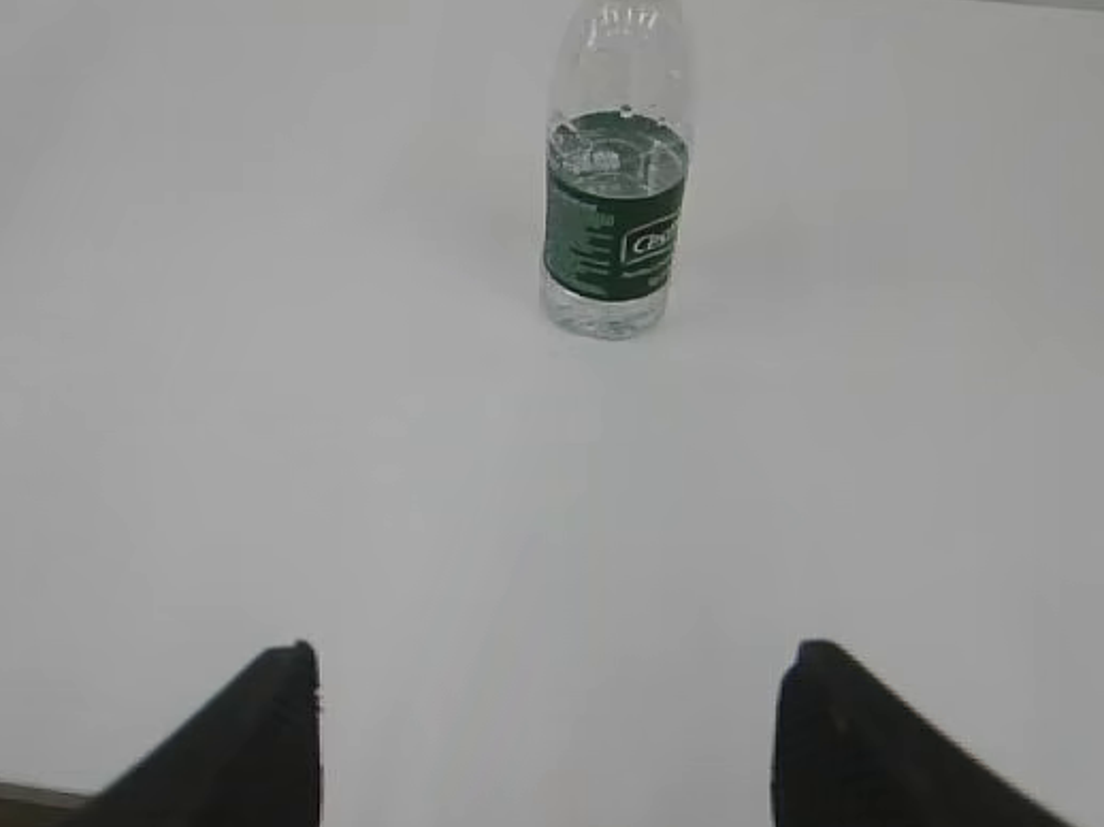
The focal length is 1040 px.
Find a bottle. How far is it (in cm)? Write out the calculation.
Pixel: (617, 169)
Opposite edges: (545, 158), (688, 164)
Size in the image = √((688 − 545)² + (164 − 158)²) = 143 px
True size ≈ 5.7 cm
Depth = focal length × true size ÷ size in the image = 1040 × 5.7 ÷ 143 = 41.5 cm
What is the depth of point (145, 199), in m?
0.523
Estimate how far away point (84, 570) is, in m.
0.392
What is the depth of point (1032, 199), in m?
0.543
